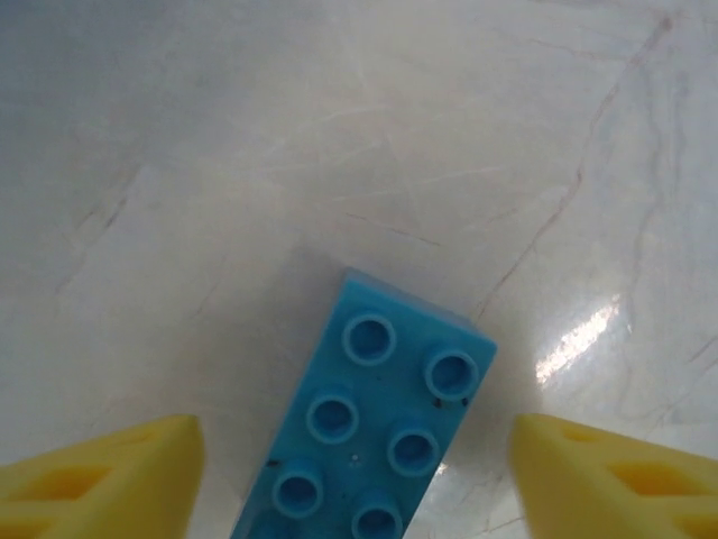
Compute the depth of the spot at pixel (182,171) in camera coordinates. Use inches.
3.8 in
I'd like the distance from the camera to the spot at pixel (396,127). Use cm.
9.5 cm
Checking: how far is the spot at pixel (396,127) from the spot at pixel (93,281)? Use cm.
7.6 cm
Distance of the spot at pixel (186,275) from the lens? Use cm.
9.9 cm
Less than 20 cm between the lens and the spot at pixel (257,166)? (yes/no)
Yes
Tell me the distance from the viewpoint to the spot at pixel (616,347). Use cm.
10.2 cm
